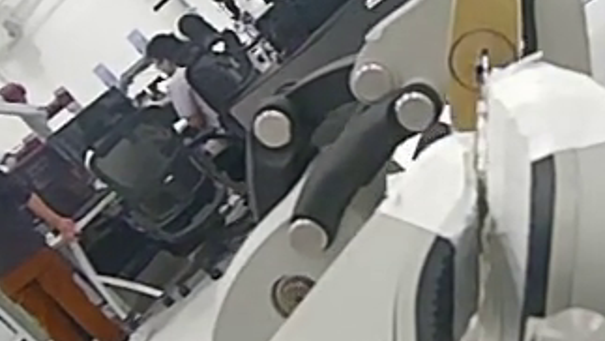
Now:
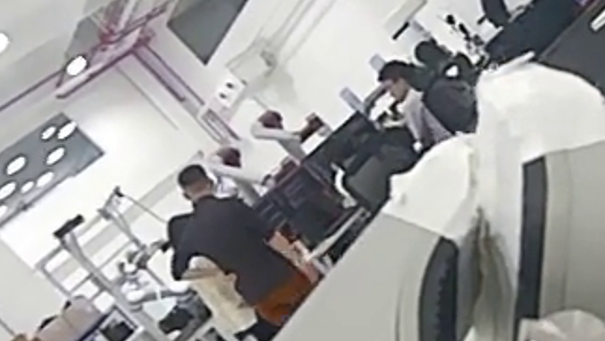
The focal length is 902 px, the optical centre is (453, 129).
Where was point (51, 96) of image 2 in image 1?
out of view
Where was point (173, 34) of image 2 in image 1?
out of view
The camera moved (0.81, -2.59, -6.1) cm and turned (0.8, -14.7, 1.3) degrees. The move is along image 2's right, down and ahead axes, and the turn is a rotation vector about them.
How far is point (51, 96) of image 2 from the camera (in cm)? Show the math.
Match in image 1: out of view, so can't triangulate
Depth: about 641.9 cm
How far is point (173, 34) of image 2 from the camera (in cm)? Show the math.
Match in image 1: out of view, so can't triangulate
Depth: about 662.1 cm
